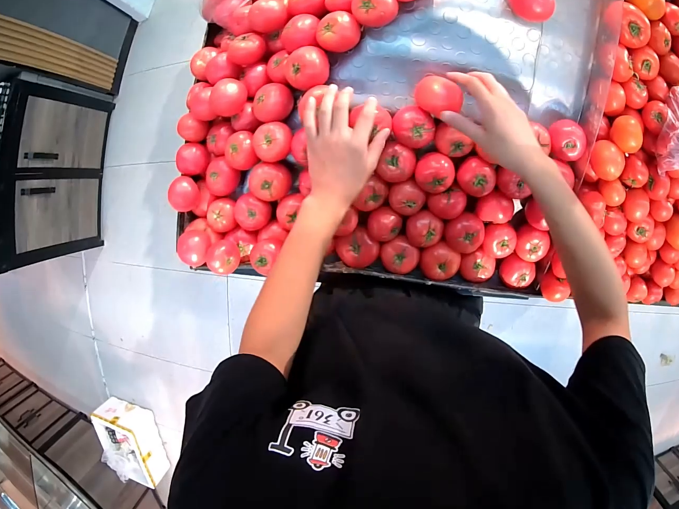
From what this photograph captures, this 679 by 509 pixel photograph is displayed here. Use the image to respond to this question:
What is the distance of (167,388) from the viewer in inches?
65.23

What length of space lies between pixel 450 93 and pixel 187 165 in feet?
1.552

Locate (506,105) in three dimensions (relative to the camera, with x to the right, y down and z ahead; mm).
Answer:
(215, -200, 351)

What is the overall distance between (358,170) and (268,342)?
0.263m

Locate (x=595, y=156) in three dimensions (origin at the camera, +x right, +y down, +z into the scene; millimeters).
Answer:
(397, -163, 374)

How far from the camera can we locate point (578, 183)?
16.59 inches

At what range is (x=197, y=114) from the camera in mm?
530

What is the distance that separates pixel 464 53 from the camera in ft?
1.302

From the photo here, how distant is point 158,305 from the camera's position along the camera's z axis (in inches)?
66.06

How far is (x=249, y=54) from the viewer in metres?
0.452

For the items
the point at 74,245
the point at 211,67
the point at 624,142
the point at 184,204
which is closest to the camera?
the point at 624,142

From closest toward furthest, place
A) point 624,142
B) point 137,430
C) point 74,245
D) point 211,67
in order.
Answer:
point 624,142 → point 211,67 → point 74,245 → point 137,430

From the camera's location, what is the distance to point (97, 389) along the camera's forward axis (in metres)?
1.787

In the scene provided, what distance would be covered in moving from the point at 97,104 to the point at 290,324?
1.916 m

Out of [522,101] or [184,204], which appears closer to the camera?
[522,101]

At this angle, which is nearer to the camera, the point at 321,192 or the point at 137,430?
the point at 321,192

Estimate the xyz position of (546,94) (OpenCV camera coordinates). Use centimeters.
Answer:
(33.0, -27.0, 40.1)

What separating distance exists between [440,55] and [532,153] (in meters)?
0.209

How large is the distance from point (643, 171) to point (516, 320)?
4.253ft

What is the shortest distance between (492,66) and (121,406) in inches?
99.63

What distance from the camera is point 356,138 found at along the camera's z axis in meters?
0.410

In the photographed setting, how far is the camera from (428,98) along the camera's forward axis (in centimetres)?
41.6
